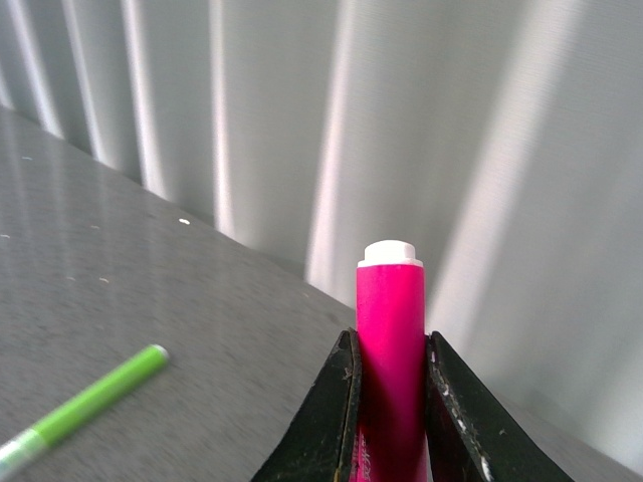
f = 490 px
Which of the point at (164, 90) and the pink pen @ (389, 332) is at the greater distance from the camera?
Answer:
the point at (164, 90)
